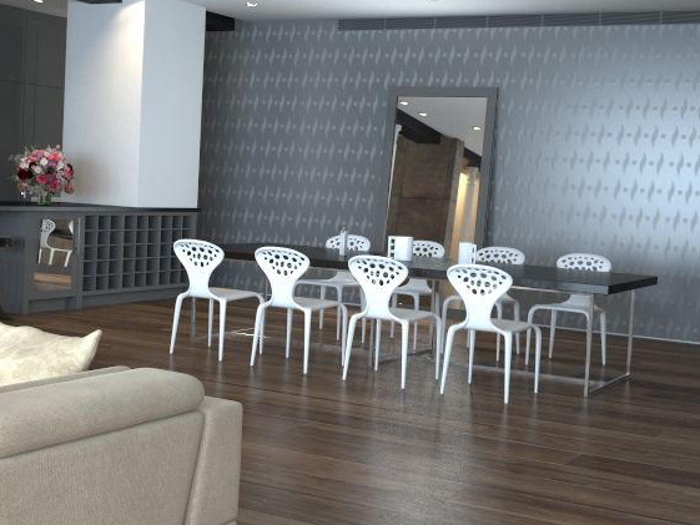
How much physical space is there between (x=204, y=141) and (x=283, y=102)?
1.15 m

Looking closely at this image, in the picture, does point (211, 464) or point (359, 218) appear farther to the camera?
point (359, 218)

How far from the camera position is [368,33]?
37.6 feet

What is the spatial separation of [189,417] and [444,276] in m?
4.30

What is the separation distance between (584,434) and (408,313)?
1.73 meters

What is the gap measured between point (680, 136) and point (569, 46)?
137cm

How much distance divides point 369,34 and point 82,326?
4.39 m

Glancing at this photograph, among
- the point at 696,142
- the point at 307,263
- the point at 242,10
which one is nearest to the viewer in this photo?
the point at 307,263

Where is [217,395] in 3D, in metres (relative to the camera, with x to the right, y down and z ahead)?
(-0.77, 0.78, 6.52)

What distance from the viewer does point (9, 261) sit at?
9705mm

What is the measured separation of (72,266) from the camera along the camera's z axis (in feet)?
33.2

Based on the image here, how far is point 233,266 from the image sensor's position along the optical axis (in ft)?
40.7

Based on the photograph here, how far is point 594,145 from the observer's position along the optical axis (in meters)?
10.3

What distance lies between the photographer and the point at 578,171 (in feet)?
34.0

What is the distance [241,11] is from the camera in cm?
1153

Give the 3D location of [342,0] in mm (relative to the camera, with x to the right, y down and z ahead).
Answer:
(-69, -2477, 10429)

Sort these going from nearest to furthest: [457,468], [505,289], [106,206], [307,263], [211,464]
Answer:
[211,464], [457,468], [505,289], [307,263], [106,206]

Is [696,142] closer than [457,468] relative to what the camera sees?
No

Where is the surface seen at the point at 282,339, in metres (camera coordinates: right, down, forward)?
(-0.53, 0.61, 8.77)

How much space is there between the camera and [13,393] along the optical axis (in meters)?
2.90

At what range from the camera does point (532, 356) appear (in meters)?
8.66

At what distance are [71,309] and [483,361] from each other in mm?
3983

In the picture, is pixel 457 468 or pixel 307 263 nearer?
pixel 457 468
